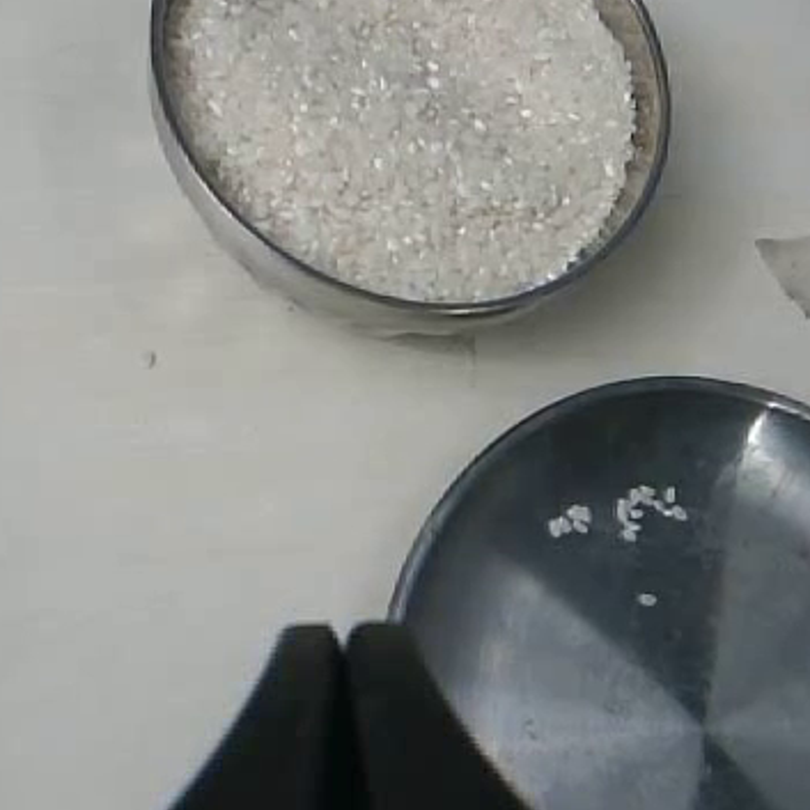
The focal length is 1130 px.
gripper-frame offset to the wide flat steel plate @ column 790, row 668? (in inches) right: 5.3in, down: 4.6in and forward: 7.3in
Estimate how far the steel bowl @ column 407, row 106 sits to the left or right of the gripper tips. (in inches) right: 0.7in
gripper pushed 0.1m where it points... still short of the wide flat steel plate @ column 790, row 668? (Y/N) Y
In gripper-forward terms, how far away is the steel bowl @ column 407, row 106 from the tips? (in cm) 20.2cm
